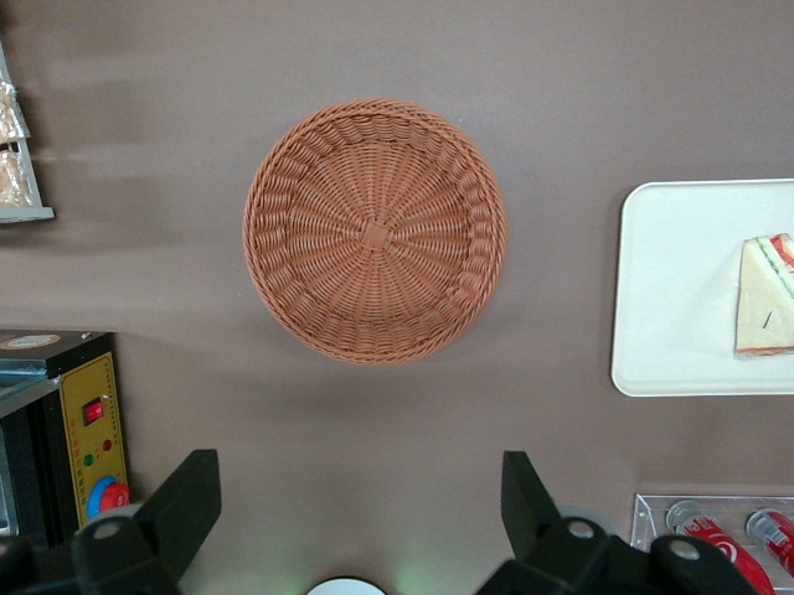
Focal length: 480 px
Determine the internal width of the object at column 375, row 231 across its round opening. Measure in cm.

around 27.4 cm

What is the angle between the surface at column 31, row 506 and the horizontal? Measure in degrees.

around 0 deg

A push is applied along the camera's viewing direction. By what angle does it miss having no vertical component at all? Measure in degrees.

around 79 deg

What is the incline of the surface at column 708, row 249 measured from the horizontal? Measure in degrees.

around 0 deg

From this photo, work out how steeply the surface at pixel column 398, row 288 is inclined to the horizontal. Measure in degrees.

around 1 deg

